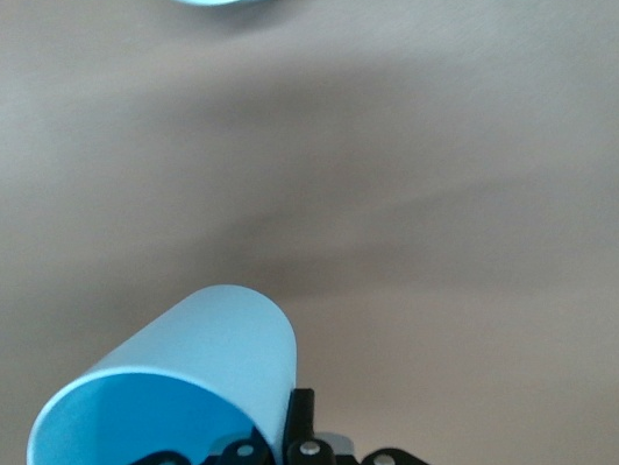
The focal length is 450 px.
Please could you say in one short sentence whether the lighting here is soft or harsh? The lighting is soft, with blurry-edged shadows.
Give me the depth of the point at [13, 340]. 35.4 centimetres
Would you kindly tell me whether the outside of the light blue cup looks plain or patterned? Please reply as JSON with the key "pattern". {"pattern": "plain"}
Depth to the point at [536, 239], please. 26.9 centimetres
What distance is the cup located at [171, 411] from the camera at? 19.1 centimetres
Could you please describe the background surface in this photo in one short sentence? It is a plain, greyish-brown surface with soft shadows across it.
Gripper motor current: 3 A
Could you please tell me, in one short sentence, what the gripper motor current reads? The gripper motor current reads 3 A.
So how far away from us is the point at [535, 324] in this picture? 29.0 centimetres
